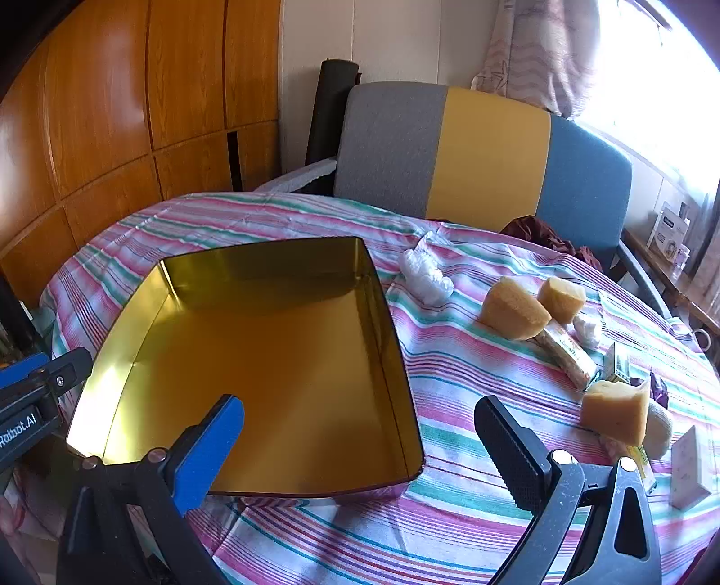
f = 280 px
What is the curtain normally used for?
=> It is used to cover a window and block light or give privacy.
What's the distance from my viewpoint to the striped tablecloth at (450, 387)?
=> 230 mm
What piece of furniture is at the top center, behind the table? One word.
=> Chair
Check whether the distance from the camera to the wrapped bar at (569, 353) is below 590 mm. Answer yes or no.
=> yes
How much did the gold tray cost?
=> The photo doesn't show what the tray cost, so I can't tell.
